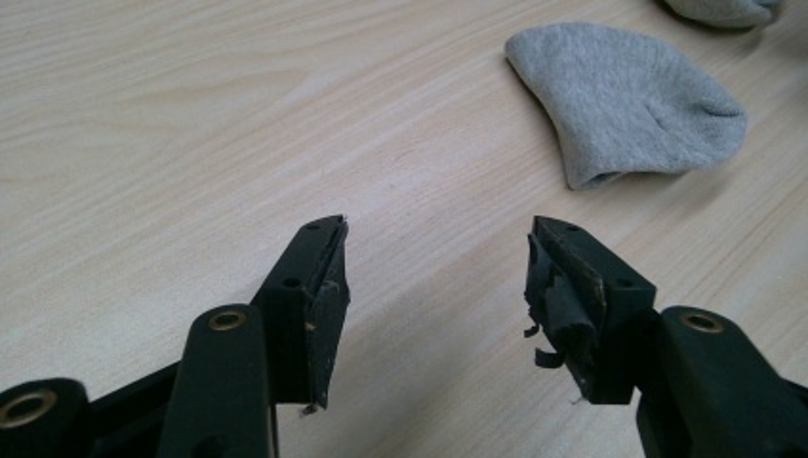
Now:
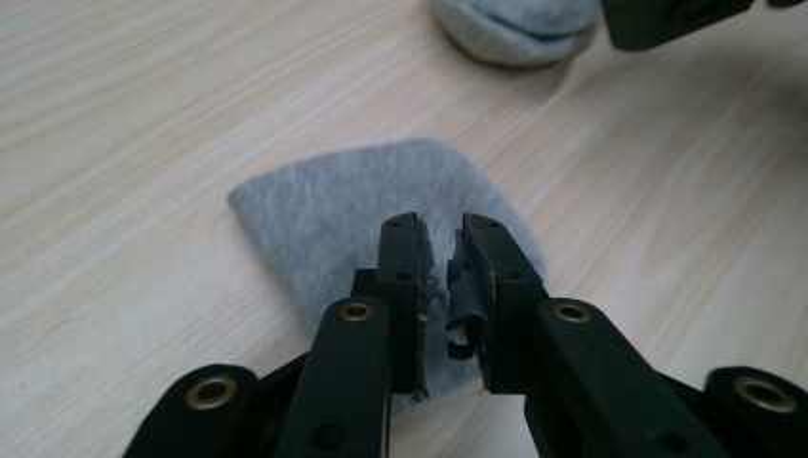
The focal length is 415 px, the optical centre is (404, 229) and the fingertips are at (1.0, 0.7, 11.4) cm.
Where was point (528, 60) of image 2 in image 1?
[739, 18]
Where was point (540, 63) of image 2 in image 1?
[740, 26]
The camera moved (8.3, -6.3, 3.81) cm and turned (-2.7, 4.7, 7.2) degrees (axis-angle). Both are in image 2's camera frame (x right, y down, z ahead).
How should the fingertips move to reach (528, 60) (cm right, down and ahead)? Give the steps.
Same point in image 1: (739, 18)
Lens distortion: small
Corrected for the turn = (739, 18) rotated by (2.7, -4.7, -7.2) degrees = (666, -32)
Parallax in x = 666 - 528 = 138 px
Pixels from centre = 666 - 404 = 262 px
Depth = (focal length * move right - pixels from centre * move ahead) / parallax = (415 * 8.3 - 262 * 3.81) / 138 = (3444.5 - 998.22) / 138 = 2446.28 / 138 = 17.7 cm
Right of the camera = (x - centre x) * depth / focal length = (528 - 404) * 17.7 / 415 = 5.3 cm
Down from the camera = (y - centre y) * depth / focal length = (60 - 229) * 17.7 / 415 = -7.2 cm
From the fingertips = (right, down, depth) - fingertips = (5.3, -7.2, 17.7) - (1.0, 0.7, 11.4) = (4.3, -7.9, 6.3) cm
Is that point where the fingertips would close? no
